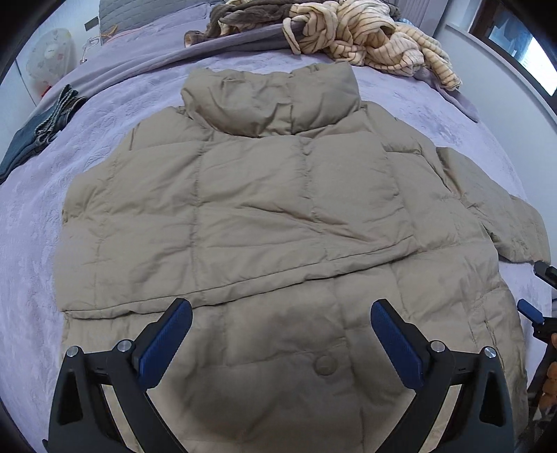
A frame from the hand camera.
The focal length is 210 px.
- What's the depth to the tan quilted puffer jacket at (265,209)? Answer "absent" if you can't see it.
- Roughly 17.1 cm
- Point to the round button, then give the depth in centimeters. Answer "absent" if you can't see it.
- (326,365), 13.5 cm
